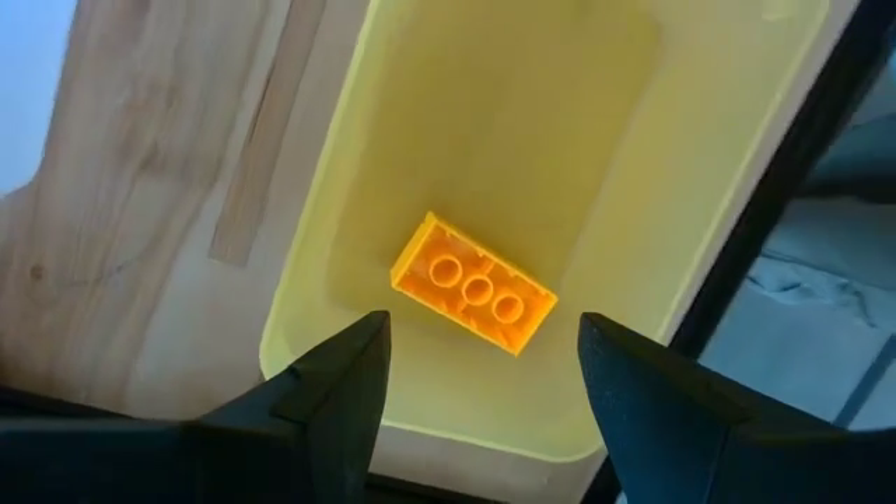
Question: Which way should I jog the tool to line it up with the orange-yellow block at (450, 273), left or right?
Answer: Pretty sure it's left.

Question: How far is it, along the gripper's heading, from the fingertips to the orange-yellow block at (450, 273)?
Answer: Estimated 0.08 meters.

